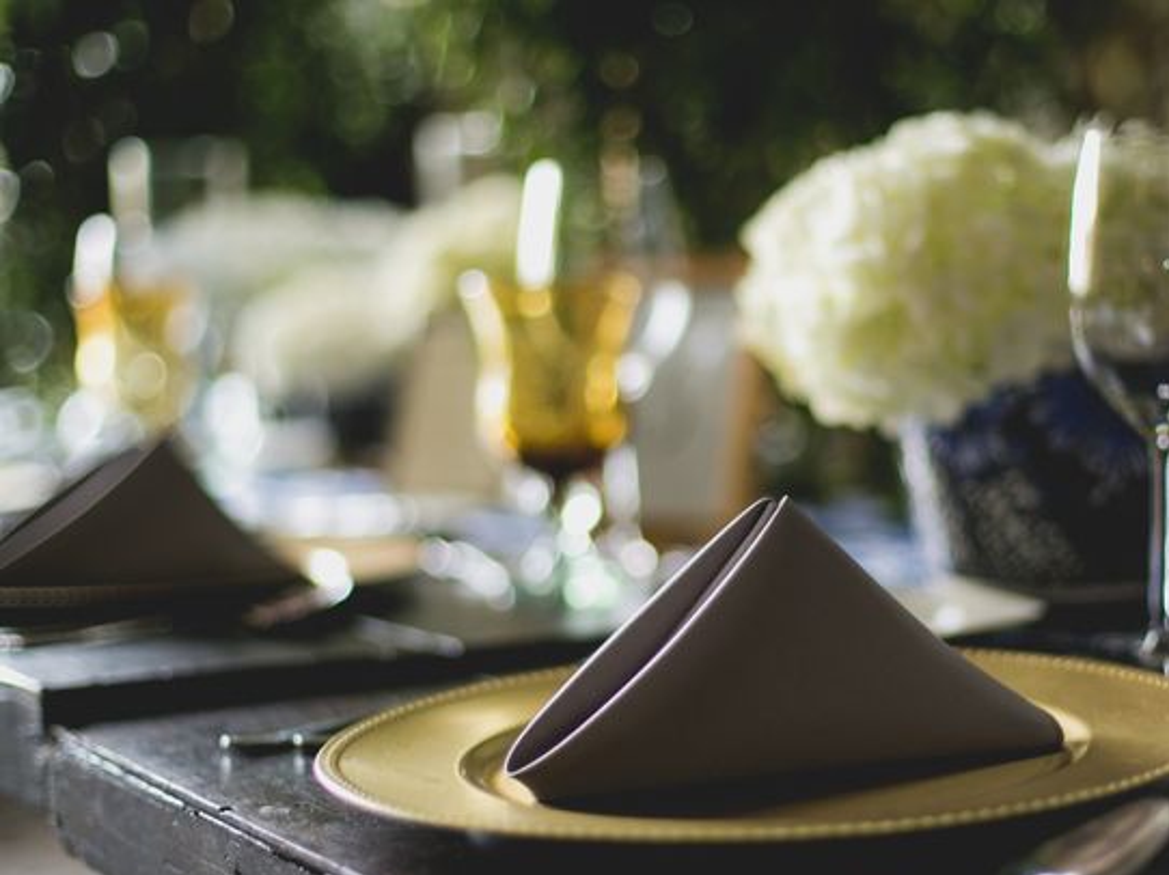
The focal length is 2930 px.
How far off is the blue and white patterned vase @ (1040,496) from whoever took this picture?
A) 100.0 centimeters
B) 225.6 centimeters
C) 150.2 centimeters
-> C
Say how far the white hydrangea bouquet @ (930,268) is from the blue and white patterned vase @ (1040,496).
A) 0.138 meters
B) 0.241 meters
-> A
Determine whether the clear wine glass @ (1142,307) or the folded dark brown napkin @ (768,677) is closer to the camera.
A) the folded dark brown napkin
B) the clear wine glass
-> A
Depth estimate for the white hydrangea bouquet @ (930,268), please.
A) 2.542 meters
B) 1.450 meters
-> B
